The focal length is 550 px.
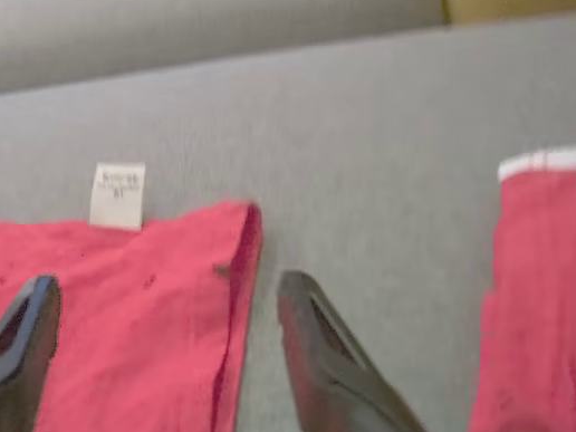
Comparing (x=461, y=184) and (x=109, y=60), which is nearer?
(x=461, y=184)

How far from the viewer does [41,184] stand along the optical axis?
0.311 metres

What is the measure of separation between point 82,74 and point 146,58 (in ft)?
0.251

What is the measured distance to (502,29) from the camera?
0.388 metres

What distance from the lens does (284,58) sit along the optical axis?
388 mm

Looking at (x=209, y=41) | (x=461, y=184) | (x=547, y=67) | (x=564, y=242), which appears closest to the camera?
(x=564, y=242)

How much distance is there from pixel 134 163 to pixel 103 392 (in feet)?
0.474

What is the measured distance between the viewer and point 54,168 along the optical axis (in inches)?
12.64

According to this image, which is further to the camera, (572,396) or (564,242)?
(564,242)

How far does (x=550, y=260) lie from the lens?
0.215m

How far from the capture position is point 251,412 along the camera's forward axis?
213mm

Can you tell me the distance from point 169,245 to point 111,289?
0.113 ft

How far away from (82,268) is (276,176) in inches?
4.37

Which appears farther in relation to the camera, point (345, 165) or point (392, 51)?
point (392, 51)

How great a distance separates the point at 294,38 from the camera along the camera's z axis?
567 millimetres

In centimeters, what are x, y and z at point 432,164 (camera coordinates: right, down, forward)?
(6.8, -2.5, 29.4)

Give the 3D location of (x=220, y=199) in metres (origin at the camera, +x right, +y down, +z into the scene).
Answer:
(-0.035, -0.008, 0.288)

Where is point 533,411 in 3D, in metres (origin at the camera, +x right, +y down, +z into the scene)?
(0.065, 0.054, 0.172)

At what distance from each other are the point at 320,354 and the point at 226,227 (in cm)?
16.1

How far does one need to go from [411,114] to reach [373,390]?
258 mm

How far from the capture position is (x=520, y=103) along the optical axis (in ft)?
1.066

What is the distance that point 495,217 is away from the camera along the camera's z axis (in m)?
0.268

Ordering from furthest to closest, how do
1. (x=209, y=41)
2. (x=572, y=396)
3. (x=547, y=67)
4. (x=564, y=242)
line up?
(x=209, y=41)
(x=547, y=67)
(x=564, y=242)
(x=572, y=396)
